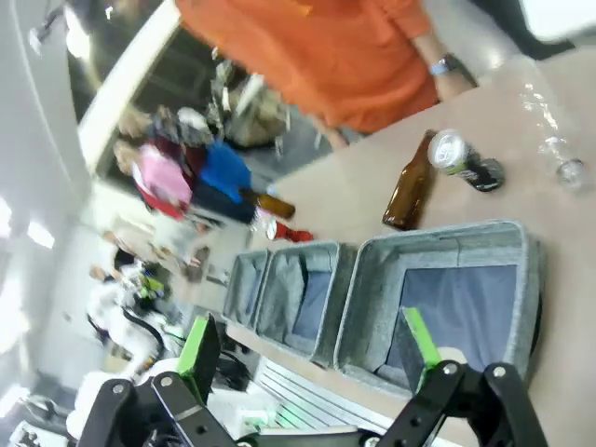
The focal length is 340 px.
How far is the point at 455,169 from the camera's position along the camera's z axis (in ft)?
1.315

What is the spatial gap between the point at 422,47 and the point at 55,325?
6.142 meters

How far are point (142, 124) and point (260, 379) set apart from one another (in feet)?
5.955

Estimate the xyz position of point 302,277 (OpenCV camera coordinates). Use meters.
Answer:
(0.008, 0.111, 0.797)

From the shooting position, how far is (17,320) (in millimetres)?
2898

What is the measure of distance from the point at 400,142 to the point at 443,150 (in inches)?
12.09

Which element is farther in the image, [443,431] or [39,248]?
[39,248]

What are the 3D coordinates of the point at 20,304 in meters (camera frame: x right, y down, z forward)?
(-3.302, 0.886, 2.960)

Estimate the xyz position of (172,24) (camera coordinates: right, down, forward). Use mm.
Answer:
(-2238, -3650, 4948)

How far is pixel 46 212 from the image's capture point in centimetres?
337.4

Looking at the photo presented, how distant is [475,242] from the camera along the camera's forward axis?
1.401 ft

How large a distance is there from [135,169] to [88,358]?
12.788 ft

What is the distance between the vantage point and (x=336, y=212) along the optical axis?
2.722 ft

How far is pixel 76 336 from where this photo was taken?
4.645 m

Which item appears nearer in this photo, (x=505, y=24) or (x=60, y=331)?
(x=505, y=24)

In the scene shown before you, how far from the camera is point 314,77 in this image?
28.60 inches

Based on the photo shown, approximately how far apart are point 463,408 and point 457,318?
37.7 centimetres

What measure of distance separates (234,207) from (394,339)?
89.93 inches

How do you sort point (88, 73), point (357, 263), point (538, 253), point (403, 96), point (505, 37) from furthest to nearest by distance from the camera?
point (88, 73) → point (505, 37) → point (403, 96) → point (357, 263) → point (538, 253)

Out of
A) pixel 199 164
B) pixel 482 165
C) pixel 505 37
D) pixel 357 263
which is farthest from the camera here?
pixel 199 164

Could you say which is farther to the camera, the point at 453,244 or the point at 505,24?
the point at 505,24

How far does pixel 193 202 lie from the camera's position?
269.0 centimetres

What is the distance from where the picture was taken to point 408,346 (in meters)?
0.124
